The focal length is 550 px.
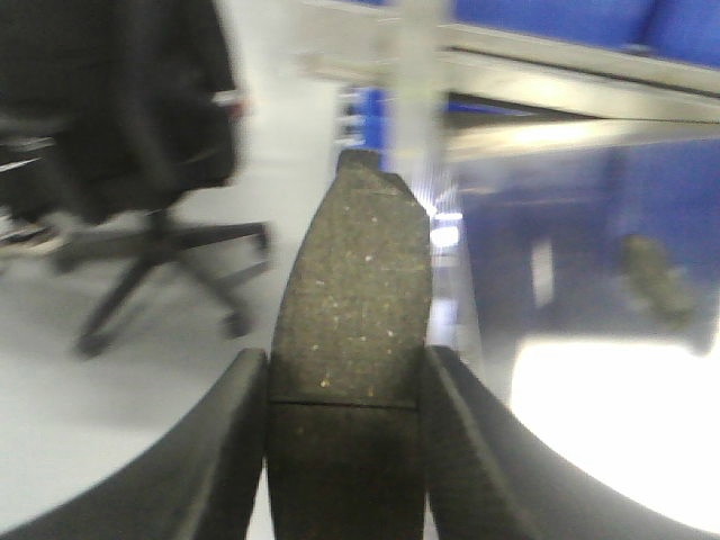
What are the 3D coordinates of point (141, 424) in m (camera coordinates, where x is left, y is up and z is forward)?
(0.458, -0.400, 1.245)

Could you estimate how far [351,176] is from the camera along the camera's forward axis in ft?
0.430

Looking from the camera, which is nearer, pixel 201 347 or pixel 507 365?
pixel 507 365

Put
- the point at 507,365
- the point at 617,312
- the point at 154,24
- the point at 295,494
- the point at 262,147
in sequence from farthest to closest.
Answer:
the point at 262,147, the point at 154,24, the point at 617,312, the point at 507,365, the point at 295,494

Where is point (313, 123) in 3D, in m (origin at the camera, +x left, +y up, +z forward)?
(0.143, 0.519, 2.355)

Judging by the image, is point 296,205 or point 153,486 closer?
point 153,486

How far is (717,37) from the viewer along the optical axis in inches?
29.33

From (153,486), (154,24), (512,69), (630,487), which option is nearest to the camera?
(153,486)

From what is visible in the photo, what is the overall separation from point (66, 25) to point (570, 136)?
860mm

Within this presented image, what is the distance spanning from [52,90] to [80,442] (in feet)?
2.420

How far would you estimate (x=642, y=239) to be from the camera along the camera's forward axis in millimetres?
522

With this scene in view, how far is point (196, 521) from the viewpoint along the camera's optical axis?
0.062 metres

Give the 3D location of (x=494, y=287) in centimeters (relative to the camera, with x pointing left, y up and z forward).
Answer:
(-12.4, -3.6, 46.8)

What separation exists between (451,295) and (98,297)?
1359mm

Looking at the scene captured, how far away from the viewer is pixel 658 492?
330mm

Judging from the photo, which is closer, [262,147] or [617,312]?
[617,312]

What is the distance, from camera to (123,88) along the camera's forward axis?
1.079 m

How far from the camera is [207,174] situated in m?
1.272

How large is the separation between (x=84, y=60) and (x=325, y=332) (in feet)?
3.588

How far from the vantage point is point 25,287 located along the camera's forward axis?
1.603 m

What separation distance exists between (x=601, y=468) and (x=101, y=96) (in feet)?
3.480

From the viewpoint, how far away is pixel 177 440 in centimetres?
7.9

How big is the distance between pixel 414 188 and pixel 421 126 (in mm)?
91
